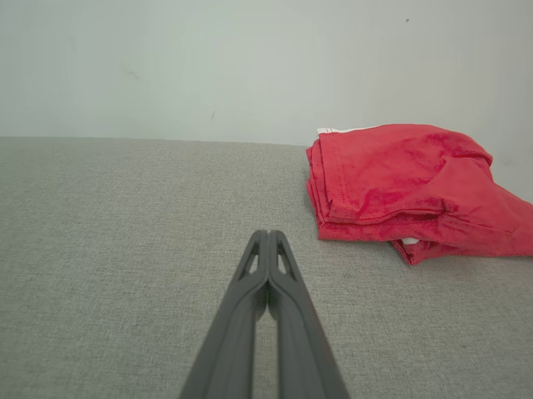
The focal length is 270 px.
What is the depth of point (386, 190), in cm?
21.9
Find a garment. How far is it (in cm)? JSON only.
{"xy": [405, 188], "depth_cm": 21.6}
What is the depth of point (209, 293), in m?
0.190
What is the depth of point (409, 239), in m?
0.212
